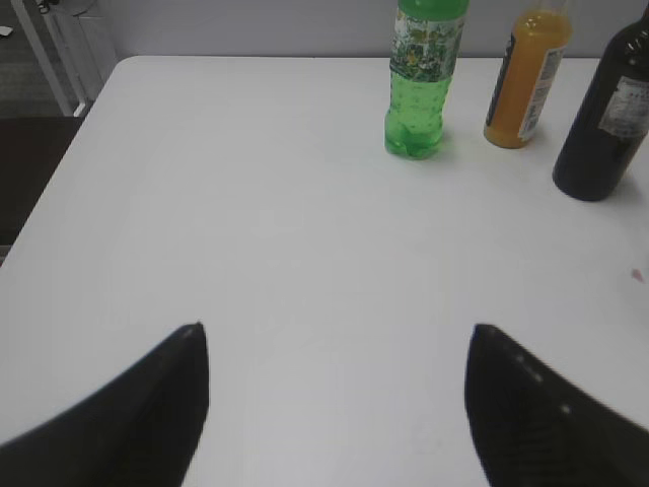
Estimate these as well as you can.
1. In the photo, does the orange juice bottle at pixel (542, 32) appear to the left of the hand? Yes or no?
No.
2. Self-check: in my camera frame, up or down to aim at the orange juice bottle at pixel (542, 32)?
Up.
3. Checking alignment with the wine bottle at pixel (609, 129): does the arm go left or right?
Right.
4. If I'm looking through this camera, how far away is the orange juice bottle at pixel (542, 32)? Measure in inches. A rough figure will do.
About 16 inches.
